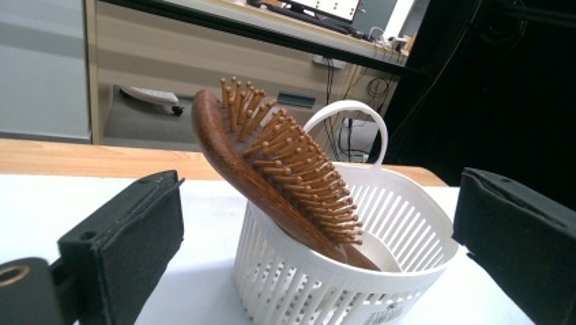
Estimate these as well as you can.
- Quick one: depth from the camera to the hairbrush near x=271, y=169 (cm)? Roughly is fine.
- 13 cm
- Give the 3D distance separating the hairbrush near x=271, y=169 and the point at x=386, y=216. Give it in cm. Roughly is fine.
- 19 cm
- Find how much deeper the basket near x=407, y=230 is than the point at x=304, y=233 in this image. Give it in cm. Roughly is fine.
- 12 cm
